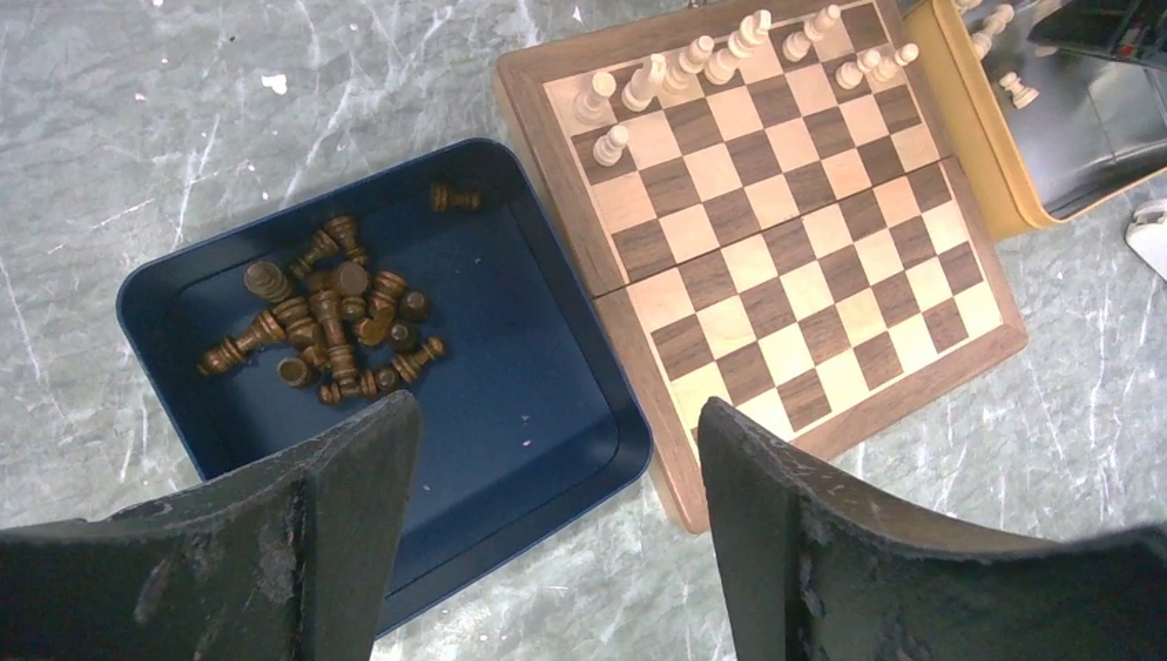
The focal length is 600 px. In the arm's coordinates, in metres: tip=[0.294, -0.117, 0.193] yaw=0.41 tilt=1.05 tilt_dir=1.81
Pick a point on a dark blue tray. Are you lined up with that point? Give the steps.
Dark blue tray: at (537, 444)
Where the gripper would land if it went straight down: (476, 410)
Offset right in the picture: about 0.035 m
Offset up in the picture: about -0.018 m
Picture right, in the arm's axes = (cos(yaw), sin(yaw)) = (cos(0.41), sin(0.41)) = (0.917, 0.399)
Picture up, in the arm's axes = (-sin(yaw), cos(yaw)) = (-0.399, 0.917)
Move = offset right * picture right + offset up * picture up = 0.035 * (0.917, 0.399) + (-0.018) * (-0.399, 0.917) = (0.039, -0.003) m
Target = tip + move = (0.294, -0.117) + (0.039, -0.003) = (0.333, -0.120) m
Length of the move = sqrt(0.039^2 + (-0.003)^2) = 0.039 m
Lined up (within 0.02 m)? 0.039 >= 0.02, so no
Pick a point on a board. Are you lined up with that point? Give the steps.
Board: at (779, 247)
Where the gripper would land if it went straight down: (476, 410)
Offset right in the picture: about 0.177 m
Offset up in the picture: about 0.101 m
Picture right, in the arm's axes = (cos(yaw), sin(yaw)) = (cos(0.41), sin(0.41)) = (0.917, 0.399)
Picture up, in the arm's axes = (-sin(yaw), cos(yaw)) = (-0.399, 0.917)
Move = offset right * picture right + offset up * picture up = 0.177 * (0.917, 0.399) + 0.101 * (-0.399, 0.917) = (0.122, 0.163) m
Target = tip + move = (0.294, -0.117) + (0.122, 0.163) = (0.416, 0.046) m
Length of the move = sqrt(0.122^2 + 0.163^2) = 0.204 m
Lined up (within 0.02 m)? 0.204 >= 0.02, so no
